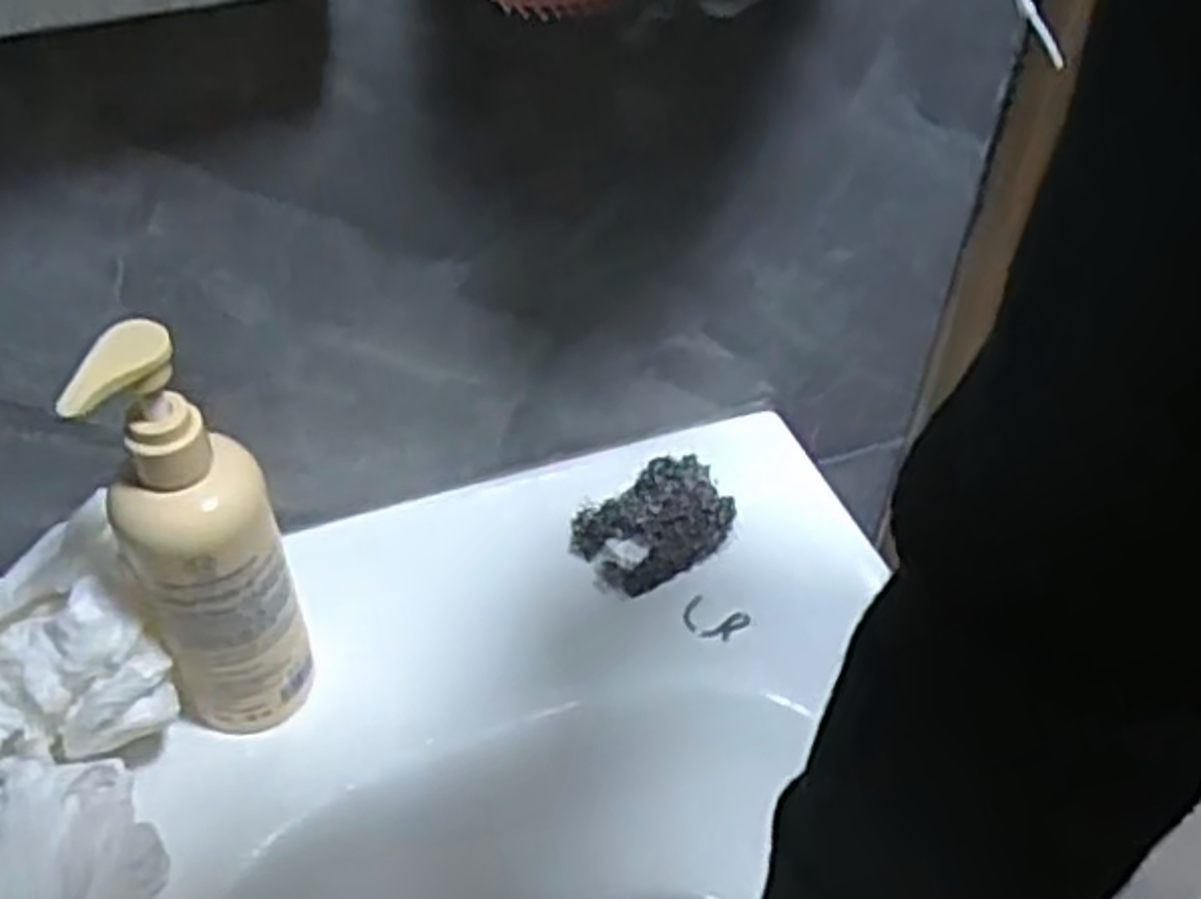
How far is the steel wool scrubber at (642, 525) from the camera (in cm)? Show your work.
Edges: (577, 557), (709, 467)
Real size ≈ 8.0 cm
Size in the image = sqrt((709 - 577)^2 + (557 - 467)^2) = 160 px
Focal length ≈ 1150 px
Distance from the camera = focal length * real size / size in the image = 1150 * 8.0 / 160 = 57.5 cm
